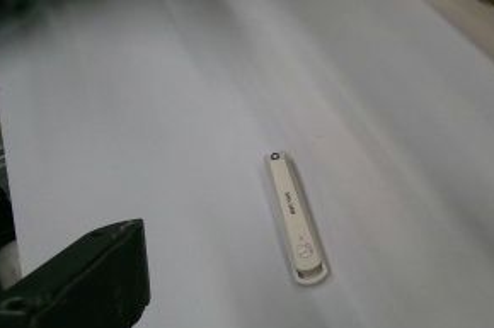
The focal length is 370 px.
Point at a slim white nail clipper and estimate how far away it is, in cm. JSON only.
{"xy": [310, 271], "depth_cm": 17.3}
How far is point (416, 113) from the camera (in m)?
0.21
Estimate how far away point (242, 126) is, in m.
0.22
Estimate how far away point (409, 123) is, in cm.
21.1
